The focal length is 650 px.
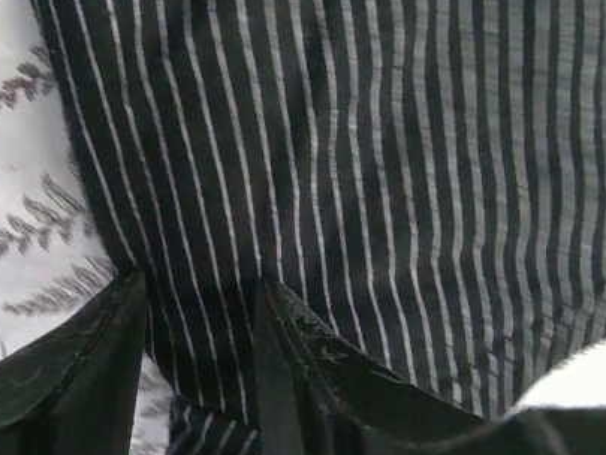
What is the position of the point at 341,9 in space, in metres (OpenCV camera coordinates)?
(0.007, -0.041, 0.122)

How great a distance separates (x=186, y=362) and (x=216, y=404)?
0.53 inches

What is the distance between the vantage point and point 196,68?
12.0cm

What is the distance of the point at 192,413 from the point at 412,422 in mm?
97

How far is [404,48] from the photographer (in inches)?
5.08

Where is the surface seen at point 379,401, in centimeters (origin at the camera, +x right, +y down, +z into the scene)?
(0.9, 2.1, 8.0)

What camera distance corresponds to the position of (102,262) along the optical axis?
0.472ft

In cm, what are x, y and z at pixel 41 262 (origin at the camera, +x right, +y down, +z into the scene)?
(-5.9, 0.8, 13.9)

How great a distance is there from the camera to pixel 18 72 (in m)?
0.116

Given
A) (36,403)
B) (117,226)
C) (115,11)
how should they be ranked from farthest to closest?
(117,226) > (115,11) > (36,403)

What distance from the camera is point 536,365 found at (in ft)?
0.556

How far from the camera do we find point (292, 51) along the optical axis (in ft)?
0.402

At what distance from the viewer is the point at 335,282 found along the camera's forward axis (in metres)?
0.149

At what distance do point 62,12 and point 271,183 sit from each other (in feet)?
0.174

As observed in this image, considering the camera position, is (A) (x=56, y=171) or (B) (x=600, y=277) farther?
(B) (x=600, y=277)

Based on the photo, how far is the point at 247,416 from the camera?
15.7 centimetres

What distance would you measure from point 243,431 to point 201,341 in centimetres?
2.6

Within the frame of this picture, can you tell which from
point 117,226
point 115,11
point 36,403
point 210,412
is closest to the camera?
point 36,403

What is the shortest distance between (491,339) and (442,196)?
0.132ft

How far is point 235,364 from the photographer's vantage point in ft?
0.501

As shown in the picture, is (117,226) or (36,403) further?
(117,226)

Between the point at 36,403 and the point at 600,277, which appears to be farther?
the point at 600,277

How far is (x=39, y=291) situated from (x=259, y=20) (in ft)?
0.259
